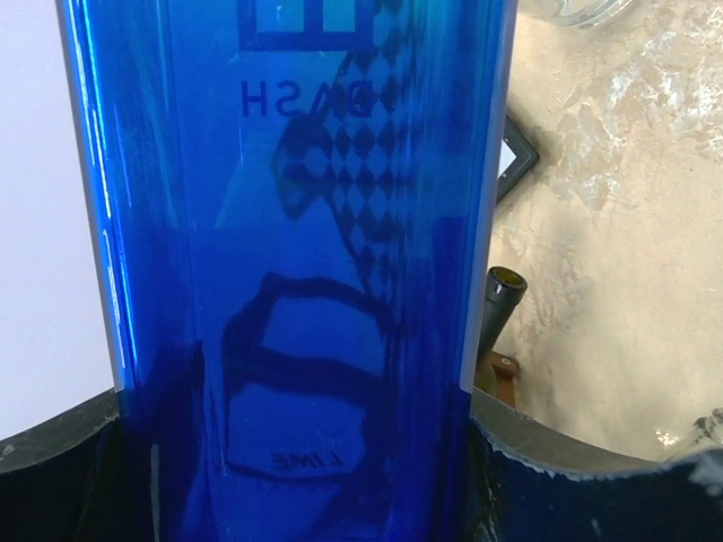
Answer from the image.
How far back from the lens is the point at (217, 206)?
0.07 m or so.
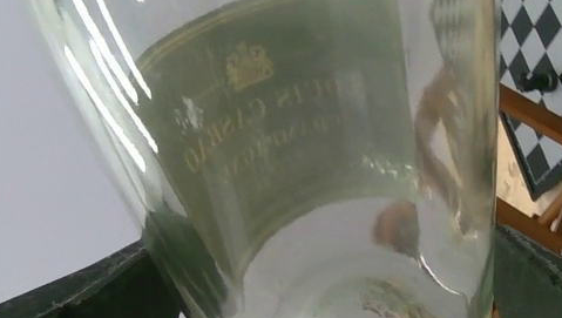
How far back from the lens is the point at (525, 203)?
0.60 m or so.
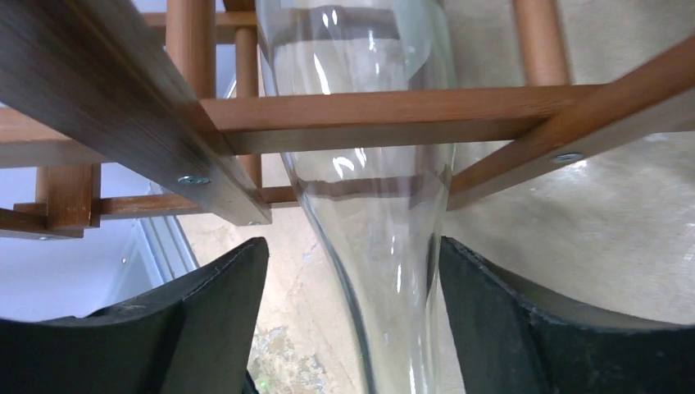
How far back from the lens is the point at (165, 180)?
0.10 m or so.
